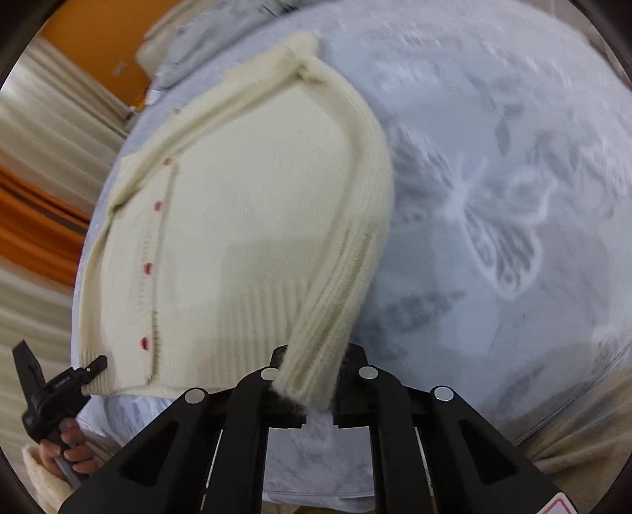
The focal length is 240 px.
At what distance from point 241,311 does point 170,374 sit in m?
0.088

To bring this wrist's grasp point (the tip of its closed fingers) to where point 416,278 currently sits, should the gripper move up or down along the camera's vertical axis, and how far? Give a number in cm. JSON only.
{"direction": "up", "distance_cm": 3.0}

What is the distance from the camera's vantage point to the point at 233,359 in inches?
5.41

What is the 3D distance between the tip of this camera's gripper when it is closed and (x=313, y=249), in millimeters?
47

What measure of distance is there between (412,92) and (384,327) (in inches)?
7.67

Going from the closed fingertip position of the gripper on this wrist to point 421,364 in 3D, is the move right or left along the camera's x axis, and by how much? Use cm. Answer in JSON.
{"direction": "right", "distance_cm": 4.9}

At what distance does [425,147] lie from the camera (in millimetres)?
142

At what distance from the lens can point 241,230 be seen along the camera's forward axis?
0.168 meters

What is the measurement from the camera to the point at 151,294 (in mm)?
190

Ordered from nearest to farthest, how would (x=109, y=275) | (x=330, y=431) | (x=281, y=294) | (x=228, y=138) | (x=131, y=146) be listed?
(x=330, y=431) → (x=281, y=294) → (x=228, y=138) → (x=109, y=275) → (x=131, y=146)

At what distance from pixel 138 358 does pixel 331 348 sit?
204 millimetres

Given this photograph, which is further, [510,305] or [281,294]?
[281,294]

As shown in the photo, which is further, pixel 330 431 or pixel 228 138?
pixel 228 138

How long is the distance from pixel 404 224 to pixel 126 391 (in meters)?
0.304

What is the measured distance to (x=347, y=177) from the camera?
14.6 centimetres

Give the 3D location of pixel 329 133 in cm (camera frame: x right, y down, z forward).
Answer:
(0.9, -10.0, 16.7)

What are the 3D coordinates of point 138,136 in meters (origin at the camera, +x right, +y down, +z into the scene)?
(-0.631, -0.457, 0.600)

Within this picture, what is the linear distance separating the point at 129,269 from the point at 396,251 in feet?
0.930

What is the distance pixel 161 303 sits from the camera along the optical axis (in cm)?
18.0

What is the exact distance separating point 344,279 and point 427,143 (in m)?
0.119

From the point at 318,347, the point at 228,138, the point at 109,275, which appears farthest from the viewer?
the point at 109,275

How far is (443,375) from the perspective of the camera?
0.097m

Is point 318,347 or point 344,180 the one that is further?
point 344,180

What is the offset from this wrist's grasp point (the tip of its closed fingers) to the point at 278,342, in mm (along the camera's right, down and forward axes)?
(-22, 6, 1)

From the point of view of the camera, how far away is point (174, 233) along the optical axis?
0.668ft

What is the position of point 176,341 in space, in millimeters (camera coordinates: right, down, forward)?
(-109, 58, 161)

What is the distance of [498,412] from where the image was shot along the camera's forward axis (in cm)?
7.8
